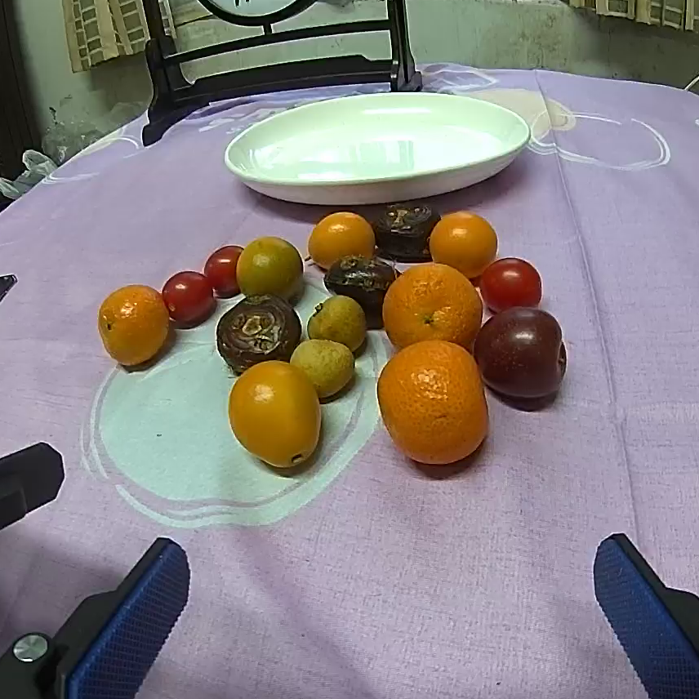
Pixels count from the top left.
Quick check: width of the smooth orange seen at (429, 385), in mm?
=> From the image, the width of the smooth orange seen at (429, 385) is estimated at 36 mm.
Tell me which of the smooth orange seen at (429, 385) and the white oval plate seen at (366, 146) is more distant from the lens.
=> As for the smooth orange seen at (429, 385) and the white oval plate seen at (366, 146), the farther away is the white oval plate.
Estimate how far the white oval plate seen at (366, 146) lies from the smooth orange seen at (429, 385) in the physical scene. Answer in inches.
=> The distance from the smooth orange seen at (429, 385) to the white oval plate seen at (366, 146) is 13.2 in.
